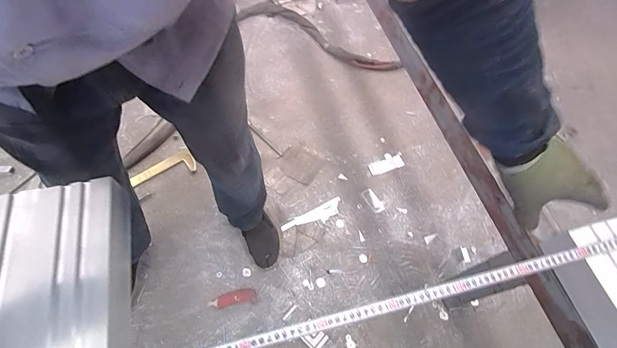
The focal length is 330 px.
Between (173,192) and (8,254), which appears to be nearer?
(8,254)

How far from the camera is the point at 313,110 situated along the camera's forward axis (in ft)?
4.73

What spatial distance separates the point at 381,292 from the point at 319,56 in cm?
111.0

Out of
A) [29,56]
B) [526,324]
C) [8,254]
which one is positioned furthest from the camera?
[526,324]

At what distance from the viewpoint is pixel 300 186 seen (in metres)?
1.26

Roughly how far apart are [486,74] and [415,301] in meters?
0.30

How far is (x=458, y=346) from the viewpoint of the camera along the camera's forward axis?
1.04 m

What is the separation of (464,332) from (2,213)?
119.1 cm

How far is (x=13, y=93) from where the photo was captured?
0.45 metres

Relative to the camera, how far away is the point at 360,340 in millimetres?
1017

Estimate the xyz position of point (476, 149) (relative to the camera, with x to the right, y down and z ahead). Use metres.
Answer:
(0.382, -0.056, 0.753)

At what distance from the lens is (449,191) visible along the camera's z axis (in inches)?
50.57

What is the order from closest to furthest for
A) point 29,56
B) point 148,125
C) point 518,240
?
point 29,56 → point 518,240 → point 148,125

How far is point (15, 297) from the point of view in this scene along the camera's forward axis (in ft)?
1.42

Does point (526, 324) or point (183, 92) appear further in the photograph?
point (526, 324)

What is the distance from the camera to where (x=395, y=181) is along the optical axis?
4.221ft

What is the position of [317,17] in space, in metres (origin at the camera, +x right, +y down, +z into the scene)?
(0.047, -0.818, 1.736)

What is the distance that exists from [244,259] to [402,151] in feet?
2.44

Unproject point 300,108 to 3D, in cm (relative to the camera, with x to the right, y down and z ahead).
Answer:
(-3.4, -28.4, 144.5)

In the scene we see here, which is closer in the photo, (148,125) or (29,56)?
(29,56)

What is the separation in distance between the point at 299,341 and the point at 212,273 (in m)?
0.35

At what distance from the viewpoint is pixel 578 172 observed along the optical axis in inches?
17.28

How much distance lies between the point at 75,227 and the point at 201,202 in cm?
73.4
